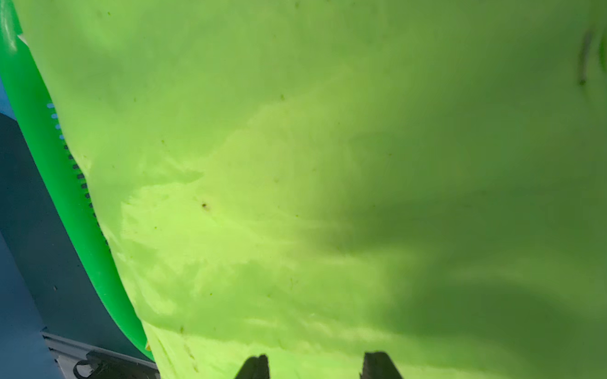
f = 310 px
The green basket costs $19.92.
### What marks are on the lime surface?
Small dark specks

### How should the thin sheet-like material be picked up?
Pinch a raised fold or loose edge gently and lift slowly so it doesn't tear or slip.

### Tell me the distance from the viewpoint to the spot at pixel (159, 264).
14.4 cm

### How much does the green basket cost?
$19.92

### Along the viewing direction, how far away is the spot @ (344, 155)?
9.6 cm

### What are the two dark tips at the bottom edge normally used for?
They are normally used for gripping and holding objects.

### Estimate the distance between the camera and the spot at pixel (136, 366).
47.0 cm

